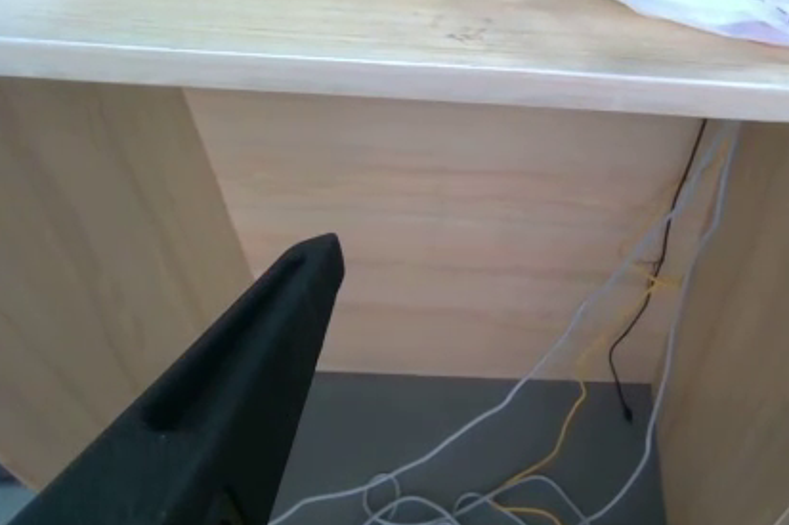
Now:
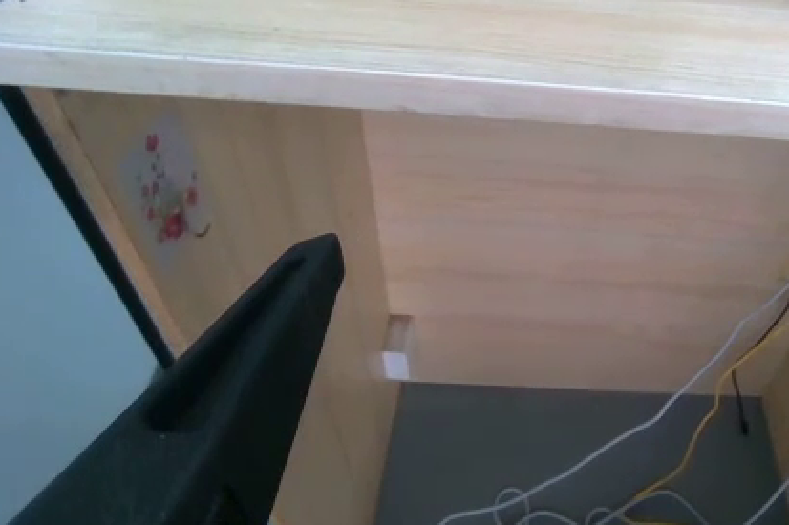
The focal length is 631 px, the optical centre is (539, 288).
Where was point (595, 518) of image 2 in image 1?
[463, 503]
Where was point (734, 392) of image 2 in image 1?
[612, 378]
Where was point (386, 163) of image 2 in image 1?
[217, 148]
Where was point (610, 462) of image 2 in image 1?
[485, 448]
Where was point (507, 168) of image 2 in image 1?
[337, 153]
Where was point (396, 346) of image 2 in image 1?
hidden
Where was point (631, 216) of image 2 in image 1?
[472, 200]
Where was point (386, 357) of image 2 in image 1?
hidden
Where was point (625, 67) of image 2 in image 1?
[74, 22]
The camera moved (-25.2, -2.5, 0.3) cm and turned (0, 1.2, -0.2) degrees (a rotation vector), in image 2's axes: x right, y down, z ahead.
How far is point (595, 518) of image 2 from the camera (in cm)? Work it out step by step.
Match in image 1: (463, 503)
Lens distortion: small
With the camera's turn undone = (463, 503) rotated by (0, -1.2, 0.2) degrees = (449, 503)
Shift in x = 449 - 595 = -146 px
Pixels from centre = 449 - 539 = -90 px
Depth = (focal length * move right - pixels from centre * move ahead) / shift = (631 * (-25.2) - (-90) * 0.3) / (-146) = (-15901.2 - (-27)) / (-146) = -15874.2 / (-146) = 108.7 cm
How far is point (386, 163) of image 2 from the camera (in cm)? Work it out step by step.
Match in image 1: (217, 148)
Lens distortion: small
With the camera's turn undone = (217, 148) rotated by (0, -1.2, 0.2) degrees = (201, 145)
Shift in x = 201 - 386 = -185 px
Pixels from centre = 201 - 539 = -338 px
Depth = (focal length * move right - pixels from centre * move ahead) / shift = (631 * (-25.2) - (-338) * 0.3) / (-185) = (-15901.2 - (-101.4)) / (-185) = -15799.8 / (-185) = 85.4 cm
